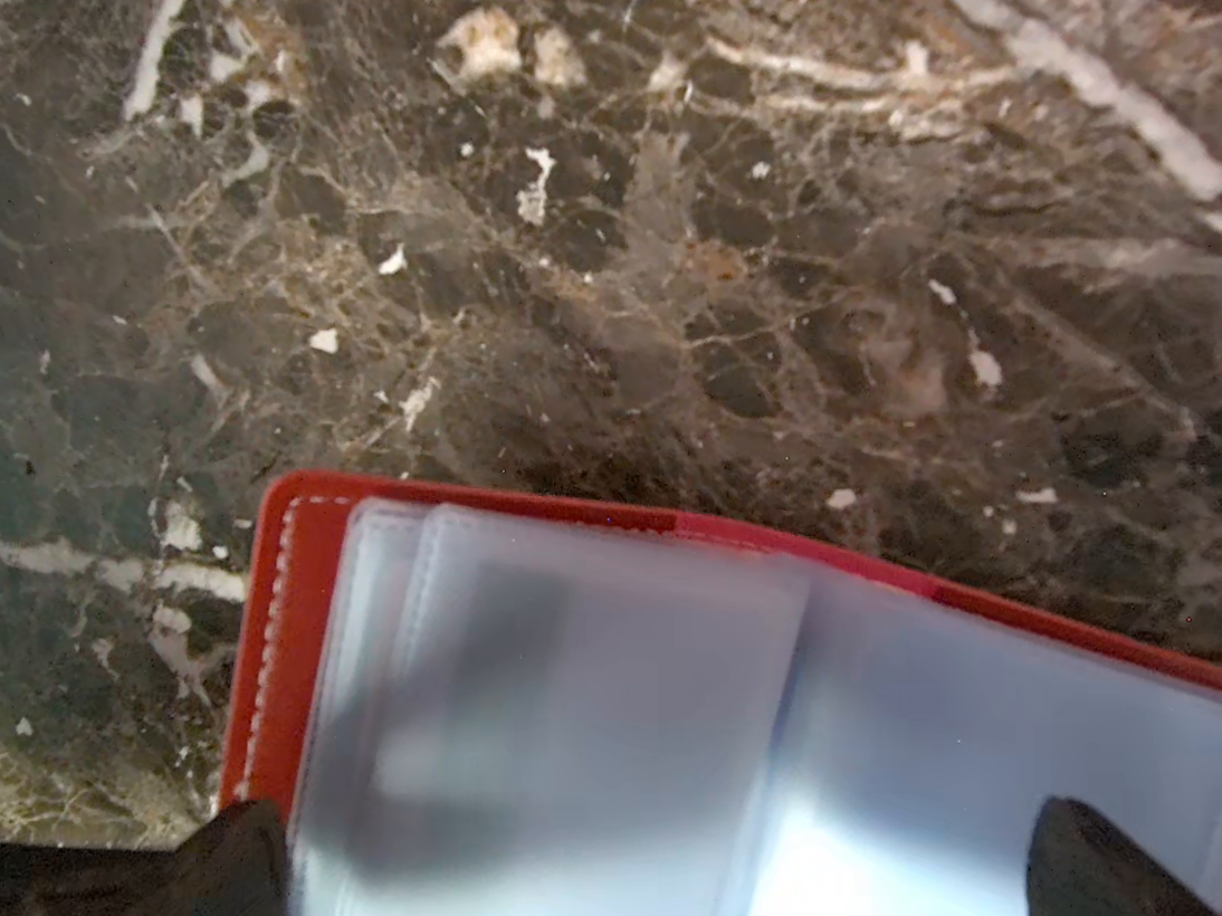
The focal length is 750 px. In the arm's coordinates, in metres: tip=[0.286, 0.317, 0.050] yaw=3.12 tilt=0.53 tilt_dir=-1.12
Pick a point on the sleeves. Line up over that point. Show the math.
Sleeves: pixel (922, 738)
Going straight down, the gripper lands at: (673, 791)
Error right in the image ≈ 0.034 m
Error up in the image ≈ 0.006 m
Image right, in the arm's axes = (cos(yaw), sin(yaw)) = (cos(3.12), sin(3.12)) = (-1.000, 0.022)
Image up, in the arm's axes = (-sin(yaw), cos(yaw)) = (-0.022, -1.000)
Move = error right * image right + error up * image up = 0.034 * (-1.000, 0.022) + 0.006 * (-0.022, -1.000) = (-0.034, -0.005) m
Goal = tip + move = (0.286, 0.317) + (-0.034, -0.005) = (0.252, 0.312) m
Distance to move = sqrt((-0.034)^2 + (-0.005)^2) = 0.034 m
Already lined up (within 0.02 m)? 0.034 >= 0.02, so no
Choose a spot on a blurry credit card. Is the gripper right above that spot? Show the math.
Blurry credit card: pixel (480, 716)
Going straight down, the gripper lands at: (673, 791)
Error right in the image ≈ -0.024 m
Error up in the image ≈ 0.011 m
Image right, in the arm's axes = (cos(yaw), sin(yaw)) = (cos(3.12), sin(3.12)) = (-1.000, 0.022)
Image up, in the arm's axes = (-sin(yaw), cos(yaw)) = (-0.022, -1.000)
Move = error right * image right + error up * image up = -0.024 * (-1.000, 0.022) + 0.011 * (-0.022, -1.000) = (0.024, -0.012) m
Goal = tip + move = (0.286, 0.317) + (0.024, -0.012) = (0.310, 0.305) m
Distance to move = sqrt(0.024^2 + (-0.012)^2) = 0.027 m
Lined up (within 0.02 m)? 0.027 >= 0.02, so no
